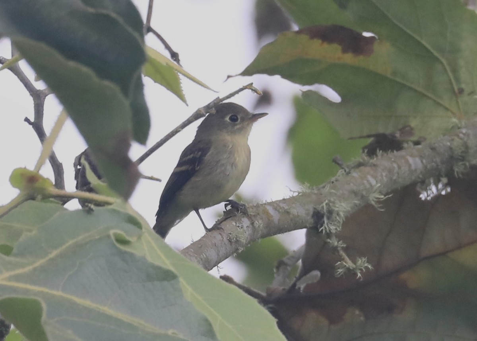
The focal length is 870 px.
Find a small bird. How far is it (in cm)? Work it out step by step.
Pixel: (208, 166)
Endpoints: (160, 235), (246, 110)
Size in the image = sqrt((246 - 160)^2 + (235 - 110)^2) = 152 px
True size ≈ 10.5 cm
Distance = focal length * true size / size in the image = 870 * 10.5 / 152 = 60.1 cm
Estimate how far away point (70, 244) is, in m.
0.242
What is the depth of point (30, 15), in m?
0.201
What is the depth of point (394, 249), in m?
0.332
